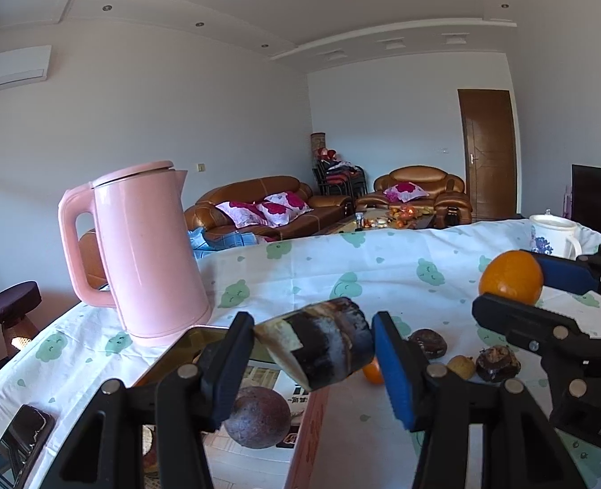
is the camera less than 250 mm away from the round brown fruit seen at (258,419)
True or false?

True.

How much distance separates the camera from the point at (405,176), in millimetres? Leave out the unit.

3673

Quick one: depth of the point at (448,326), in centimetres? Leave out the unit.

27.9

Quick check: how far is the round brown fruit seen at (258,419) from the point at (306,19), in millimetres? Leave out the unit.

3803

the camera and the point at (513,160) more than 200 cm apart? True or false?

True.

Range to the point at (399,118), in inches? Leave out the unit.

151.4

